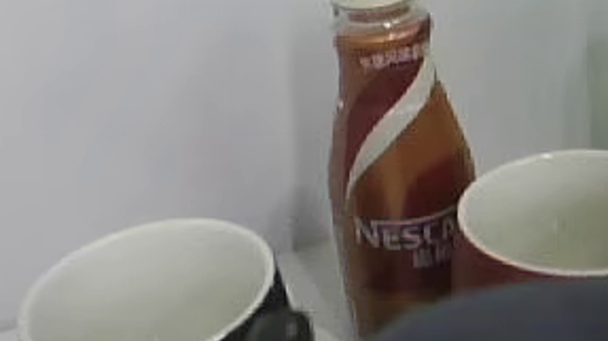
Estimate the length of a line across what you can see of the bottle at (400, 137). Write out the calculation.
Real size ≈ 4.8 cm
Opposite edges: (333, 137), (462, 137)
Size in the image = 462 − 333 = 129 px
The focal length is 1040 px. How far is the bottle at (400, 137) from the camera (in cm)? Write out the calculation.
Depth = focal length × real size / size in the image = 1040 × 4.8 / 129 = 38.7 cm
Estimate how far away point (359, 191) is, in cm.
38.5
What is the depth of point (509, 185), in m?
0.359
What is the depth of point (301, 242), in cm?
49.8
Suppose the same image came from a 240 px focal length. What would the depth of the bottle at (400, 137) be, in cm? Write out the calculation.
Depth = focal length × real size / size in the image = 240 × 4.8 / 129 = 8.9 cm
